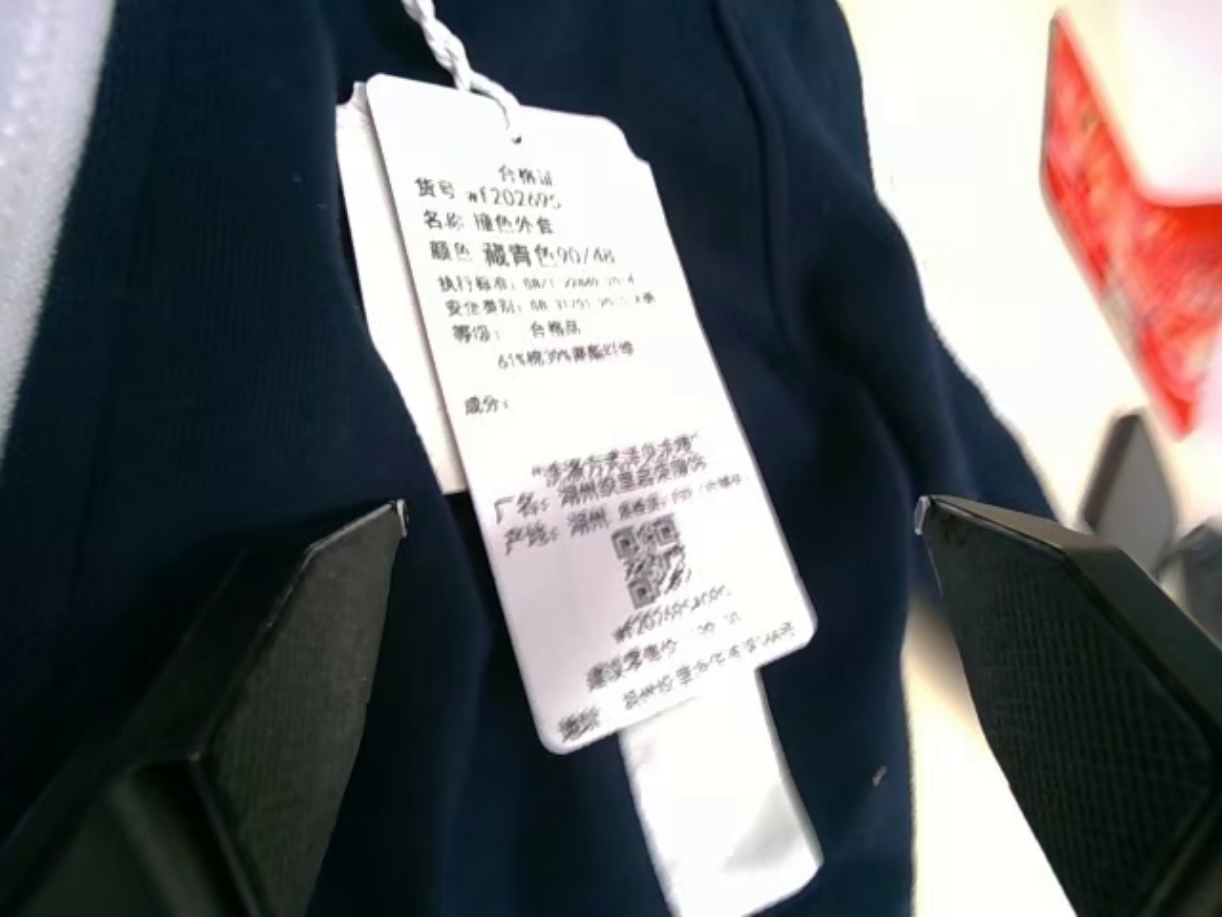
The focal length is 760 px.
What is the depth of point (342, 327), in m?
0.10
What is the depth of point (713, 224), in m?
0.16
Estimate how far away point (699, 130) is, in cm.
15.6
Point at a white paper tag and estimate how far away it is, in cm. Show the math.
Position in the image: (571, 442)
Edge pixels: (516, 143), (683, 699)
Apparent size = sqrt((683 - 516)**2 + (699 - 143)**2) = 581 px
True size ~ 10.2 cm
Distance from the camera = focal length * true size / apparent size = 760 * 10.2 / 581 = 13.3 cm
